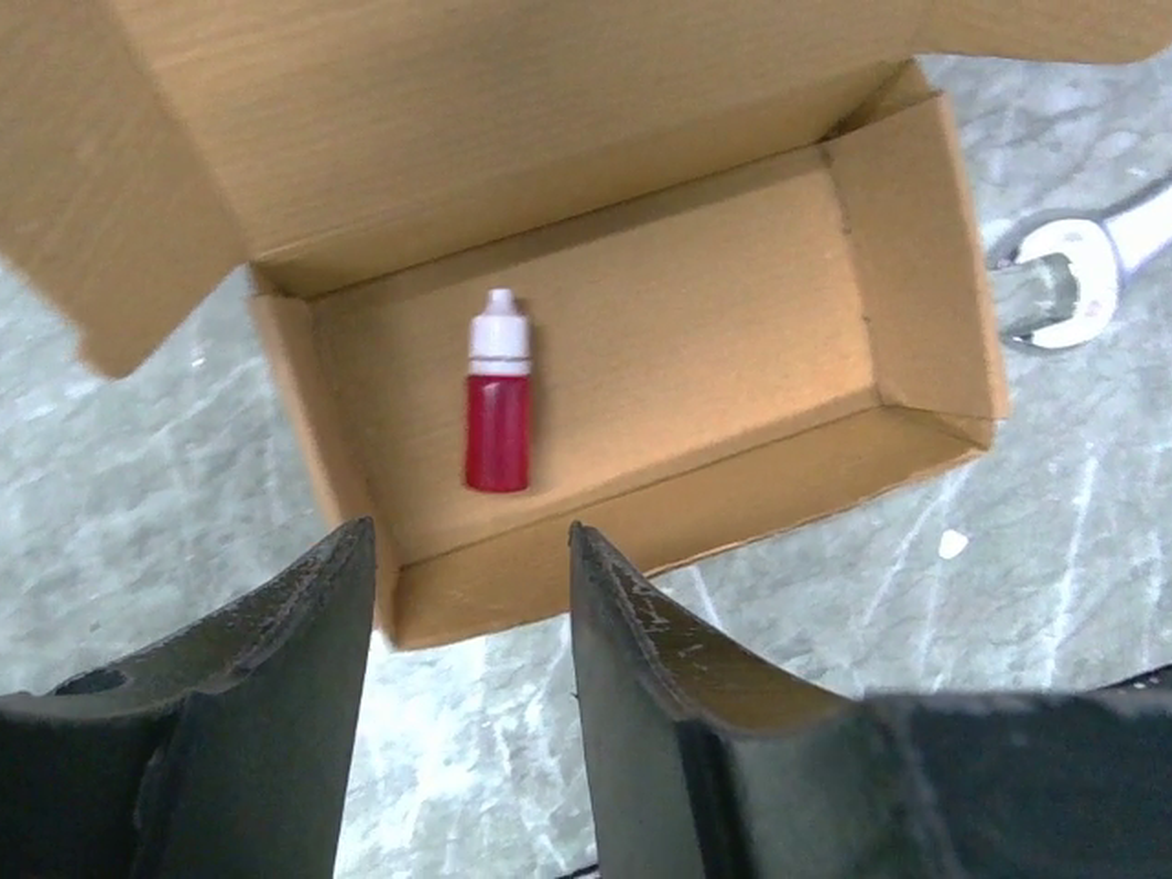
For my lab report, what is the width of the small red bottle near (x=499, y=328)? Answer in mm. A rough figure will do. Roughly 18 mm.
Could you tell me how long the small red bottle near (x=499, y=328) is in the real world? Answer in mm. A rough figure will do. Roughly 59 mm.
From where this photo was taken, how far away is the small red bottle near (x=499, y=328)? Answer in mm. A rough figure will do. Roughly 226 mm.
